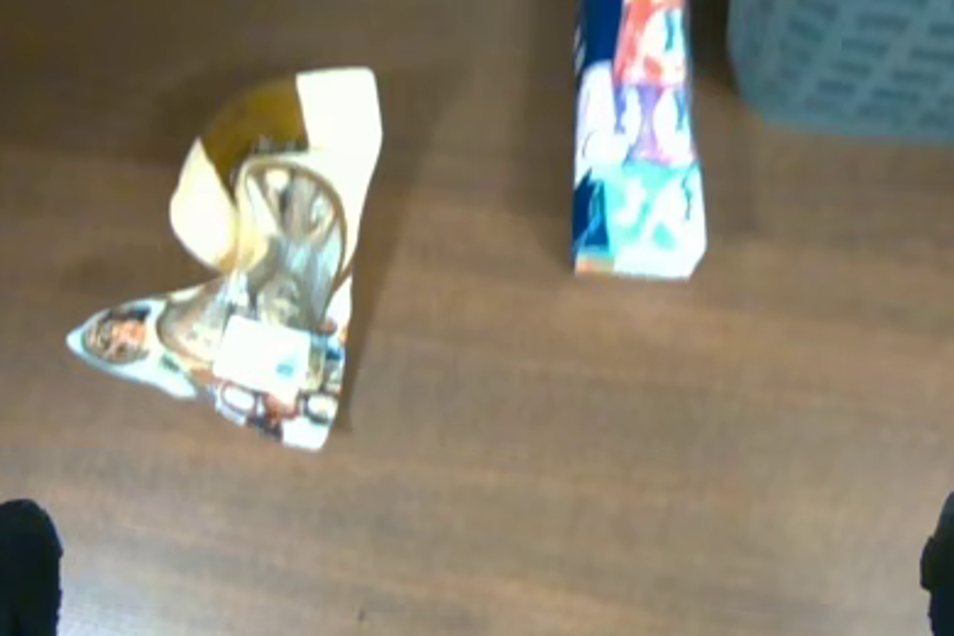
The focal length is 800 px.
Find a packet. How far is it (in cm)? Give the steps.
Pixel: (231, 343)
Opposite edges: (193, 396), (325, 72)
Apparent span = √((325 − 193)² + (396 − 72)²) = 350 px
True span ≈ 19.7 cm
Depth = focal length × true span ÷ apparent span = 800 × 19.7 ÷ 350 = 45.0 cm
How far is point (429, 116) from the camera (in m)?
0.527
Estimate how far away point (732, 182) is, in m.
0.507
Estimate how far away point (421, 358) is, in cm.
47.4
